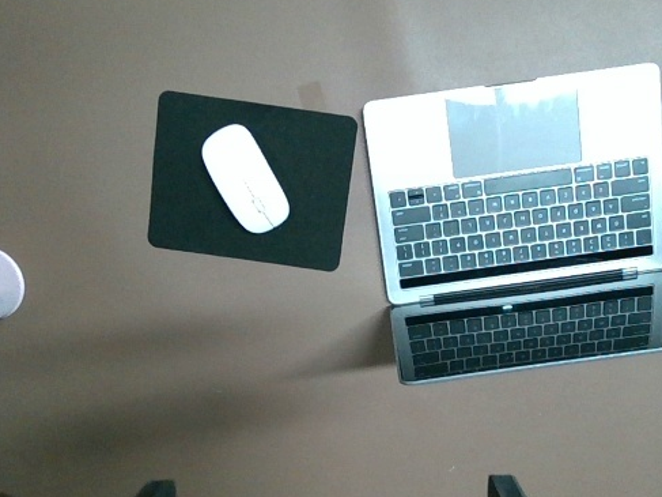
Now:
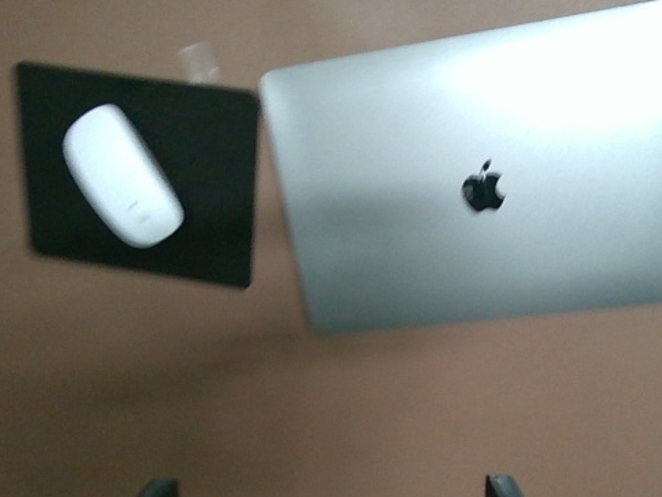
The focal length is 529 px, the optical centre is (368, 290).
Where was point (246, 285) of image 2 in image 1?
[336, 267]
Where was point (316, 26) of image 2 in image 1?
[402, 73]
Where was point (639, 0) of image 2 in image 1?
[620, 65]
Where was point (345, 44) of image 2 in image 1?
[424, 86]
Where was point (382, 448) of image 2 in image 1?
[440, 403]
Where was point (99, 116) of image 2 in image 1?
[229, 132]
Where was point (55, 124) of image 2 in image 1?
[189, 138]
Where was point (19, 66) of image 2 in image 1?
[164, 93]
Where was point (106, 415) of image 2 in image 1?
[198, 389]
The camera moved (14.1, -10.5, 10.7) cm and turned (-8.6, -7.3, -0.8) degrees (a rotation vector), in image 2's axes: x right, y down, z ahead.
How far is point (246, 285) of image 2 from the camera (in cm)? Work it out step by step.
In image 1: (336, 267)
Lens distortion: small
Without the rotation = (336, 267) rotated by (8.6, 7.3, 0.8) degrees = (405, 186)
Shift in x = 405 - 246 = 159 px
Pixels from centre = 405 - 368 = 37 px
Depth = (focal length × move right - pixels from centre × move ahead) / shift = (529 × 14.1 - 37 × 10.7) / 159 = (7458.9 - 395.9) / 159 = 7063 / 159 = 44.4 cm
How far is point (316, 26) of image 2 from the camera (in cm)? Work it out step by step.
In image 1: (402, 73)
Lens distortion: small
Without the rotation = (402, 73) rotated by (8.6, 7.3, 0.8) degrees = (480, -31)
Shift in x = 480 - 316 = 164 px
Pixels from centre = 480 - 368 = 112 px
Depth = (focal length × move right - pixels from centre × move ahead) / shift = (529 × 14.1 - 112 × 10.7) / 164 = (7458.9 - 1198.4) / 164 = 6260.5 / 164 = 38.2 cm
